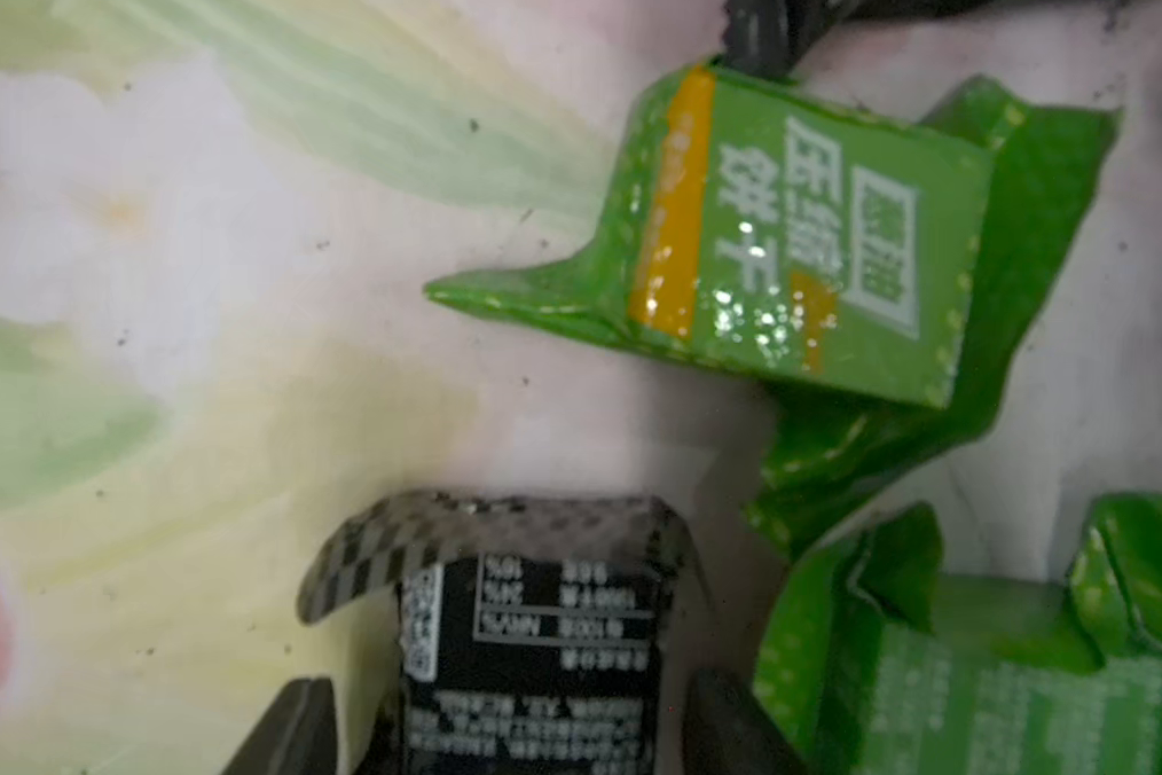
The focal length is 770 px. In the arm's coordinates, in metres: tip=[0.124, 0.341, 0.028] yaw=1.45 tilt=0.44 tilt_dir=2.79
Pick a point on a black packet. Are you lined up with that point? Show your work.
Black packet: pixel (528, 746)
Going straight down, the gripper lands at: (507, 720)
Gap right in the image: about 0.002 m
Gap up in the image: about -0.002 m
Image right, in the arm's axes = (cos(yaw), sin(yaw)) = (cos(1.45), sin(1.45)) = (0.121, 0.993)
Image up, in the arm's axes = (-sin(yaw), cos(yaw)) = (-0.993, 0.121)
Move = gap right * image right + gap up * image up = 0.002 * (0.121, 0.993) + (-0.002) * (-0.993, 0.121) = (0.002, 0.002) m
Target = tip + move = (0.124, 0.341) + (0.002, 0.002) = (0.126, 0.343) m
Distance to move = sqrt(0.002^2 + 0.002^2) = 0.003 m
Lined up (within 0.02 m)? 0.003 < 0.02, so yes
